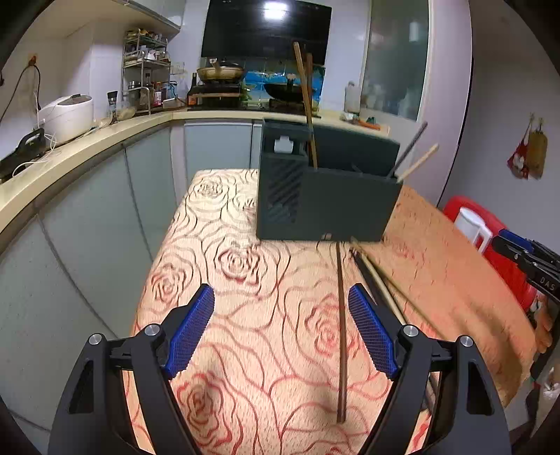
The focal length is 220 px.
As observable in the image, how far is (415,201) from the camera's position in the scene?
20.71 inches

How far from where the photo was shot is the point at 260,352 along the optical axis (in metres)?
0.179

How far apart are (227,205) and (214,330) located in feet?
0.817

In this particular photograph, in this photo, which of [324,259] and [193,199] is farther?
[193,199]

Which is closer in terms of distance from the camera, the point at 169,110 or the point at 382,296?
the point at 382,296

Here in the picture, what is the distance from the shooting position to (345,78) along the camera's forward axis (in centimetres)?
128.9

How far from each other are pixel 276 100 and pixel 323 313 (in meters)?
1.325

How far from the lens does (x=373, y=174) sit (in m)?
0.311

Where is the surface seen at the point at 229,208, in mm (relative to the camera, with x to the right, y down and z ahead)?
(-90, -43, 380)

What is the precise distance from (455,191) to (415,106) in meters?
1.599

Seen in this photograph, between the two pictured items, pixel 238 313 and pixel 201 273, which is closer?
pixel 238 313

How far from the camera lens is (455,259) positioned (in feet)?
1.067

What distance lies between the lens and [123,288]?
63.0cm

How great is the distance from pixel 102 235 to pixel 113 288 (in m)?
0.193

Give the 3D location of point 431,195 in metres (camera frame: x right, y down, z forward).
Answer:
(0.848, -0.208, 0.979)

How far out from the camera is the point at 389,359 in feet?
0.199

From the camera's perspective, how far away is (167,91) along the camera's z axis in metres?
1.093

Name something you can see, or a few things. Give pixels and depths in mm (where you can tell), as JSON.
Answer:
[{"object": "rose-patterned table", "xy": [238, 280], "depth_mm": 250}, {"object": "white jug", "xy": [473, 224]}, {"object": "dark grey utensil holder", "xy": [326, 196], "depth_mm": 280}]
